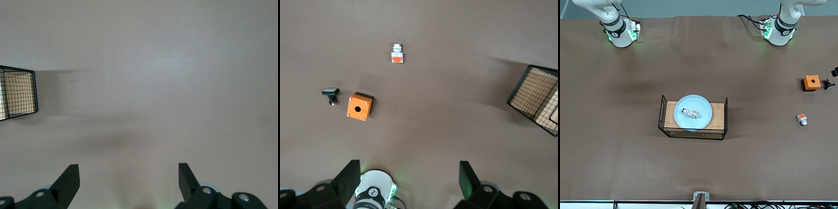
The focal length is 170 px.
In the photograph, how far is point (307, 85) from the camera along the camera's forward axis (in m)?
0.630

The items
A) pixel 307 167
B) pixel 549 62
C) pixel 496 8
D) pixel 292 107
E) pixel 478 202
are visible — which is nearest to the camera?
pixel 478 202

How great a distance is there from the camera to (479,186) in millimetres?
112

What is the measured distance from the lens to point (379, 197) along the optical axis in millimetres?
667

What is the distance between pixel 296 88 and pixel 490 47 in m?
0.730

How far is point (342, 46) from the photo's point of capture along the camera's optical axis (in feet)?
1.903

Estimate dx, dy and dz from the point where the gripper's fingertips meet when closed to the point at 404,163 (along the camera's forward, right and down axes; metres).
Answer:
(0.588, -0.059, 0.195)

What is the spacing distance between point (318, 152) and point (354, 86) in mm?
358

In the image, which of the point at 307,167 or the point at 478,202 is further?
the point at 307,167

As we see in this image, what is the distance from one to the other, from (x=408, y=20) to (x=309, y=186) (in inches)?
34.13

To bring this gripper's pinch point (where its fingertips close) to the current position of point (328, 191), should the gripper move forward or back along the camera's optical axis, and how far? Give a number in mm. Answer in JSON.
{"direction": "back", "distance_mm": 60}

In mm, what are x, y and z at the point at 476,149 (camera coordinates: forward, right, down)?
(721, 241, 183)

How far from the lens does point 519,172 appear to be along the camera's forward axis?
764mm

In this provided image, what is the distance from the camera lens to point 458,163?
747mm

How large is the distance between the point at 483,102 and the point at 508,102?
3.54 inches

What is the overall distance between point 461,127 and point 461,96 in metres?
0.130

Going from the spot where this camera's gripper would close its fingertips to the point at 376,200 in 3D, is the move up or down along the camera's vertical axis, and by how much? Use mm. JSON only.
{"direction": "down", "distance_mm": 302}

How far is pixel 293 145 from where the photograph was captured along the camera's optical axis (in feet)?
2.376

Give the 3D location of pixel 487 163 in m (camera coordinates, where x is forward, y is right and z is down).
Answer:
(0.748, 0.299, 0.256)

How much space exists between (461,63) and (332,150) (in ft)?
2.122

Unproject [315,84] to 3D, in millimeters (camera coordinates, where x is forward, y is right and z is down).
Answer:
(628, -395, -81)

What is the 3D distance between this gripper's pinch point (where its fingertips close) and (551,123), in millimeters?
454

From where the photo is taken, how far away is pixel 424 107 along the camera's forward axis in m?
0.657

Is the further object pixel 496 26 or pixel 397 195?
pixel 397 195

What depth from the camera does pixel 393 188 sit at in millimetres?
772

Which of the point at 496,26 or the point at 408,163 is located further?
the point at 408,163

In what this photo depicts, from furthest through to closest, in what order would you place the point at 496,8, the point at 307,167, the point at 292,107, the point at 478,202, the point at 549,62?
the point at 307,167, the point at 292,107, the point at 549,62, the point at 496,8, the point at 478,202
